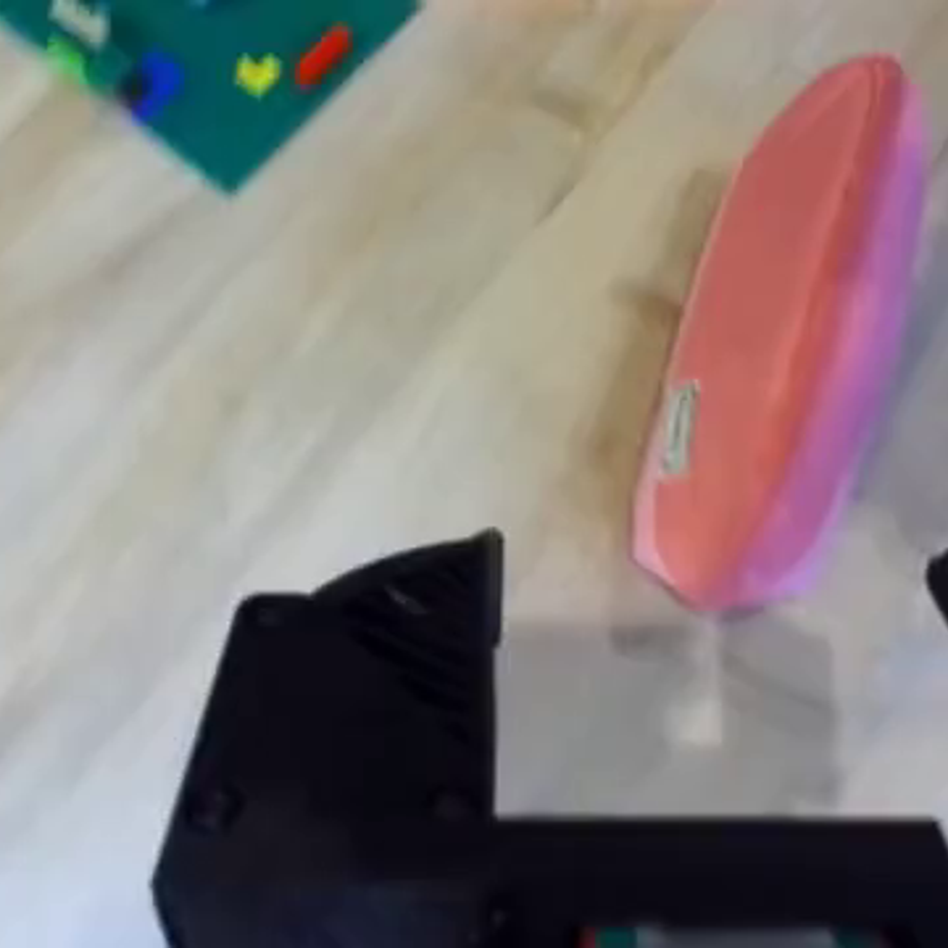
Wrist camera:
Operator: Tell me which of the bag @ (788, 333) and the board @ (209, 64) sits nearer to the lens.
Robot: The bag
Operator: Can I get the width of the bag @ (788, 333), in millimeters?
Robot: ~80 millimeters
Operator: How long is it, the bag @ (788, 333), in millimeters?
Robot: ~226 millimeters
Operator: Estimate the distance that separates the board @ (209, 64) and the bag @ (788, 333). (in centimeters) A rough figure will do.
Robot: ~30 centimeters
